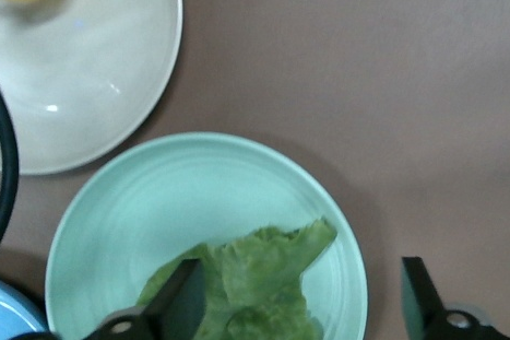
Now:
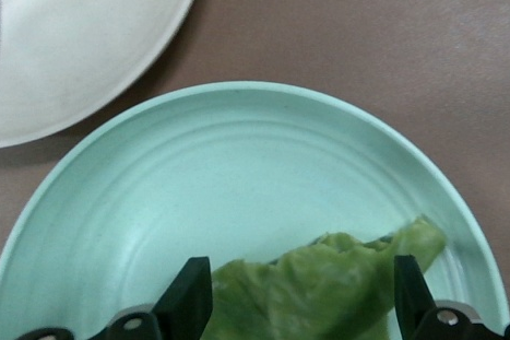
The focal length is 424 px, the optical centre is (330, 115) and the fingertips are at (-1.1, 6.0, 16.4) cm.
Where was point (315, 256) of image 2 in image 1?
[248, 243]
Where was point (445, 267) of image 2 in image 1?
[335, 249]
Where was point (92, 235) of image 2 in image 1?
[108, 226]
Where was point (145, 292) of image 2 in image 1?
[145, 262]
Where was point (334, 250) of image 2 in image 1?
[260, 240]
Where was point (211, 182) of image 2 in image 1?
[185, 191]
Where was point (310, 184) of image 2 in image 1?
[251, 194]
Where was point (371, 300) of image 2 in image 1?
[286, 268]
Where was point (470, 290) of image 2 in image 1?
[348, 264]
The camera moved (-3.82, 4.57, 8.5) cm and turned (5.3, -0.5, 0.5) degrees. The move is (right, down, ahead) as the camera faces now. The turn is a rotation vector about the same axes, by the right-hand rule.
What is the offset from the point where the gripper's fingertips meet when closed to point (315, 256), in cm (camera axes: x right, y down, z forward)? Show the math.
Same point in image 1: (248, 243)
Lens distortion: small
With the camera's turn undone = (248, 243) rotated by (-5.3, 0.5, -0.5) degrees = (251, 288)
Disparity in x = 251 - 315 = -64 px
Pixels from centre = 251 - 330 = -79 px
Depth = (focal length · move right - pixels from centre · move ahead) / disparity = (424 · (-3.82) - (-79) · 8.5) / (-64) = (-1619.68 - (-671.5)) / (-64) = -948.18 / (-64) = 14.8 cm
Right of the camera = (x - centre x) · depth / focal length = (315 - 330) · 14.8 / 424 = -0.5 cm
Down from the camera = (y - centre y) · depth / focal length = (256 - 115) · 14.8 / 424 = 4.9 cm
Offset = (right, down, depth) - fingertips = (-0.5, 4.9, 14.8) - (-1.1, 6.0, 16.4) = (0.6, -1.1, -1.6) cm
Is that point where the fingertips would close? maybe
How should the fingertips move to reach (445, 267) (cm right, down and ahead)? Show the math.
Same point in image 1: (335, 249)
Lens distortion: small
With the camera's turn undone = (335, 249) rotated by (-5.3, 0.5, -0.5) degrees = (340, 294)
Disparity in x = 340 - 445 = -105 px
Pixels from centre = 340 - 330 = 10 px
Depth = (focal length · move right - pixels from centre · move ahead) / disparity = (424 · (-3.82) - 10 · 8.5) / (-105) = (-1619.68 - 85) / (-105) = -1704.68 / (-105) = 16.2 cm
Right of the camera = (x - centre x) · depth / focal length = (445 - 330) · 16.2 / 424 = 4.4 cm
Down from the camera = (y - centre y) · depth / focal length = (267 - 115) · 16.2 / 424 = 5.8 cm
Offset = (right, down, depth) - fingertips = (4.4, 5.8, 16.2) - (-1.1, 6.0, 16.4) = (5.5, -0.2, -0.2) cm
Is that point where the fingertips would close? no
